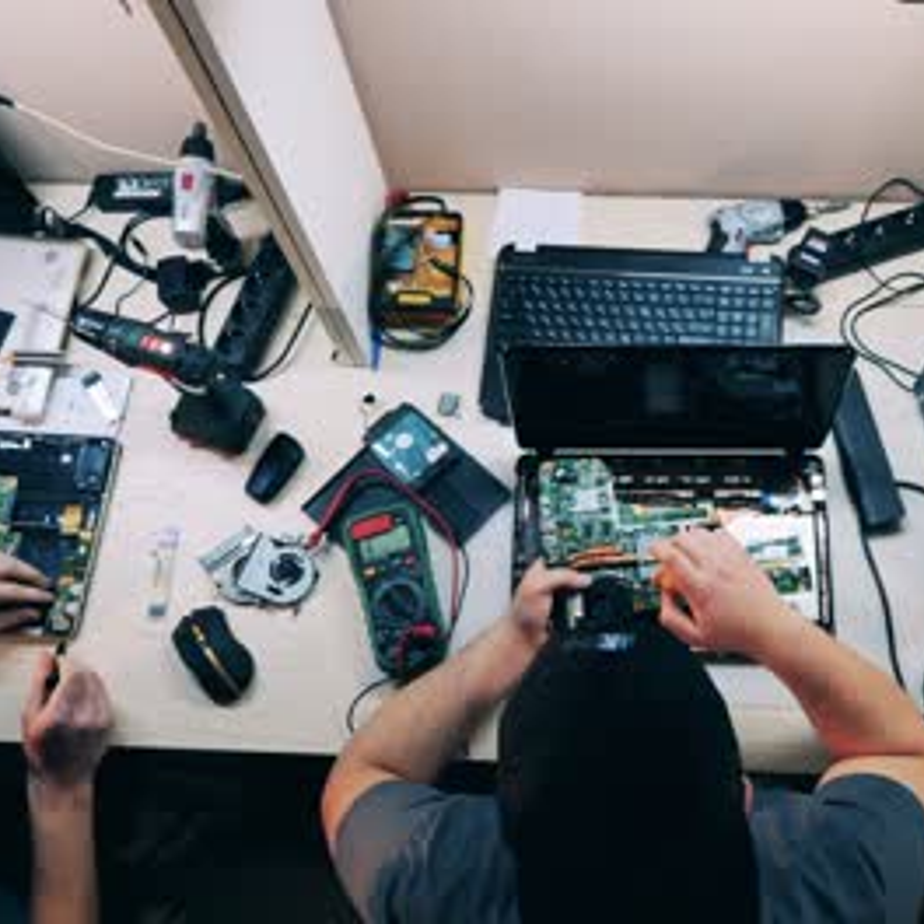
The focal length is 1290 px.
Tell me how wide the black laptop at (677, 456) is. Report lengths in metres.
0.36 m
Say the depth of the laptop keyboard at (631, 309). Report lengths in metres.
1.62 m
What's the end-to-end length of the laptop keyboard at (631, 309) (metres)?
0.35 m
